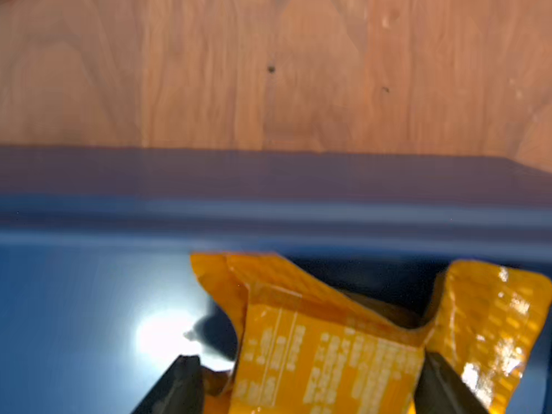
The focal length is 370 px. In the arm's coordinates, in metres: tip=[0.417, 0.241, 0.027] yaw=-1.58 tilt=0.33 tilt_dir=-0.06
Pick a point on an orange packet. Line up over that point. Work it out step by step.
Orange packet: pixel (332, 374)
Spot straight below the gripper: (318, 379)
Gap right in the image ≈ 0.003 m
Gap up in the image ≈ 0.012 m
Image right, in the arm's axes = (cos(yaw), sin(yaw)) = (cos(-1.58), sin(-1.58)) = (-0.009, -1.000)
Image up, in the arm's axes = (-sin(yaw), cos(yaw)) = (1.000, -0.009)
Move = gap right × image right + gap up × image up = 0.003 × (-0.009, -1.000) + 0.012 × (1.000, -0.009) = (0.012, -0.003) m
Target = tip + move = (0.417, 0.241) + (0.012, -0.003) = (0.429, 0.238) m
Distance to move = √(0.012² + (-0.003)²) = 0.012 m
Lined up before moving (within 0.02 m)? 0.012 < 0.02, so yes
